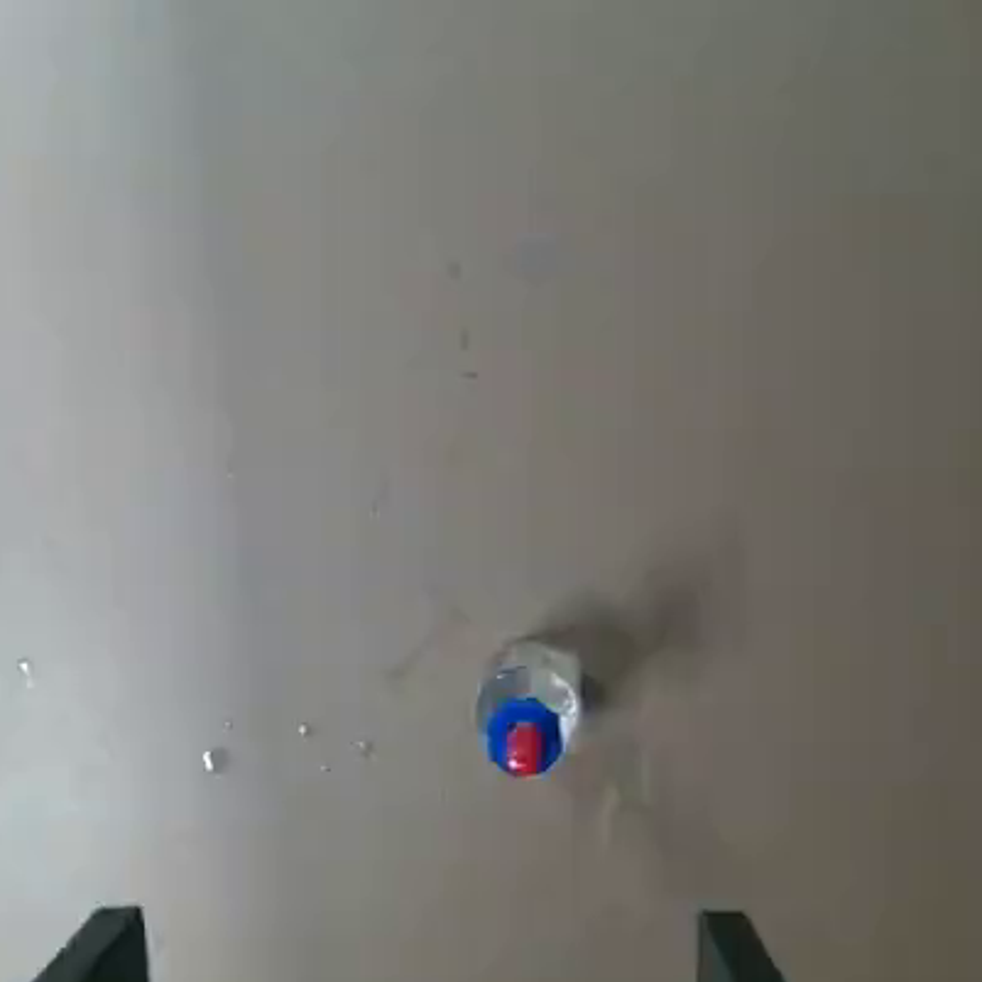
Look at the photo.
the bottle fingertip range: 27.8 centimetres
